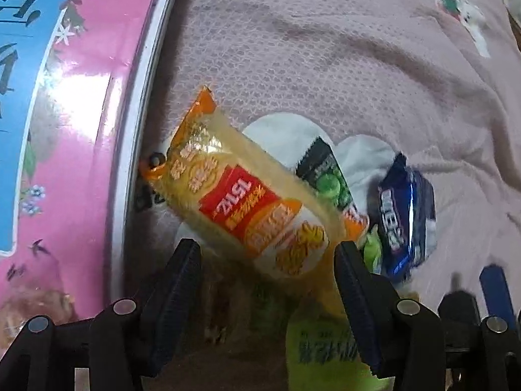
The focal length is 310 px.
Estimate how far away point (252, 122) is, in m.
0.16
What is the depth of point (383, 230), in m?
0.16
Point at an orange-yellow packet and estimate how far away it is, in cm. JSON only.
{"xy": [255, 214], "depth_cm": 12.5}
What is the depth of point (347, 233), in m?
0.14
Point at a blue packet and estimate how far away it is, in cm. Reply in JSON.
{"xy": [406, 223], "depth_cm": 15.2}
